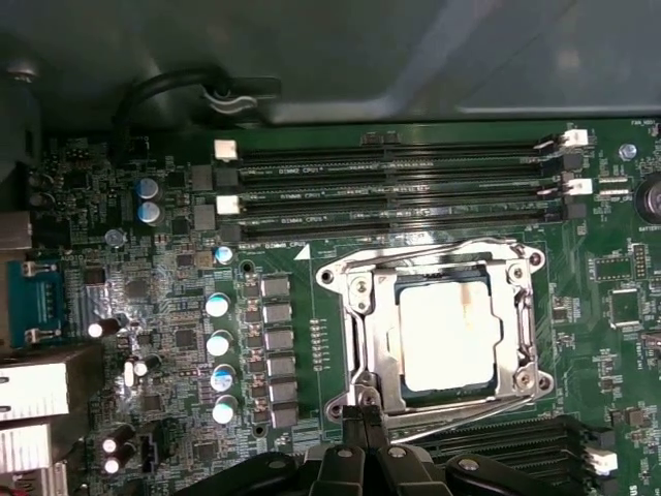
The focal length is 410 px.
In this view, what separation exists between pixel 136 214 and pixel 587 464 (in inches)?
8.38

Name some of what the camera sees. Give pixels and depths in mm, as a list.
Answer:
- cpu cover (516, 320): 176 mm

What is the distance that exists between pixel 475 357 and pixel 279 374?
8.1cm

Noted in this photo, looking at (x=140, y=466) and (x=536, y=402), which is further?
(x=536, y=402)

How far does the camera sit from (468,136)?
178mm

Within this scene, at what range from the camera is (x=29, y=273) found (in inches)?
5.91

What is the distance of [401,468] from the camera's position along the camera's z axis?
0.331 ft

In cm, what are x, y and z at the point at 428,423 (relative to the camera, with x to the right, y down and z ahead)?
(4.2, 7.2, 17.4)

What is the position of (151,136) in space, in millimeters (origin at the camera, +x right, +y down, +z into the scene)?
(-71, -46, 162)

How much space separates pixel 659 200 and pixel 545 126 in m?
0.063

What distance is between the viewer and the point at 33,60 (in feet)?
0.347

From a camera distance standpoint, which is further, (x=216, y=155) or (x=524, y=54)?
(x=216, y=155)

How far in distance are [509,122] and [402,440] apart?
0.146 meters

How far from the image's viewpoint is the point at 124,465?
149 mm

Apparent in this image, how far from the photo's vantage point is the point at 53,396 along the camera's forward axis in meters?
0.128

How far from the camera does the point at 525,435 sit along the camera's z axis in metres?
0.178

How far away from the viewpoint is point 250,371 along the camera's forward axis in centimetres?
16.5
